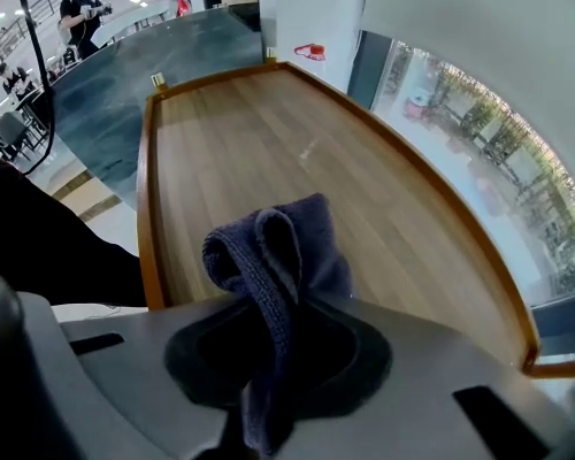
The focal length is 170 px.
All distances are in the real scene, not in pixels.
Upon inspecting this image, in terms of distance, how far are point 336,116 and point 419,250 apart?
202 mm

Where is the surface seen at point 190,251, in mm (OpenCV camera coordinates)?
(-79, 19, 131)

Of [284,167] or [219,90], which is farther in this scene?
[219,90]

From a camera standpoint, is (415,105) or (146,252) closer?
(146,252)

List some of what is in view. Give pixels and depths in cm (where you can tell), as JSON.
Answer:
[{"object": "person", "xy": [83, 0]}, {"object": "cloth", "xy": [276, 259], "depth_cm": 9.4}]

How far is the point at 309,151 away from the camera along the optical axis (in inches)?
7.15

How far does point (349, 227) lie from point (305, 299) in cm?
8.2

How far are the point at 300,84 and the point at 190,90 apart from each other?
8.18 inches

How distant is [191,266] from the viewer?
0.414ft

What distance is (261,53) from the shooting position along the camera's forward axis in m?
0.26

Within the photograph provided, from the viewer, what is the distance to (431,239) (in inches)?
5.64

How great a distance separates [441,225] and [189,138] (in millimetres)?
311

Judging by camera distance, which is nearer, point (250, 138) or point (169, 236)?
point (169, 236)

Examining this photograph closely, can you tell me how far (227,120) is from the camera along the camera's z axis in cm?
19.9

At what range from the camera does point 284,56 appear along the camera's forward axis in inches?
11.17

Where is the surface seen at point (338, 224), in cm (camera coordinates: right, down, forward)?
(4.5, -0.4, 14.8)

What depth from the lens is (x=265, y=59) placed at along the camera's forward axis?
0.26 metres

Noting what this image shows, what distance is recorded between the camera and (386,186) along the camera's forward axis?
166mm
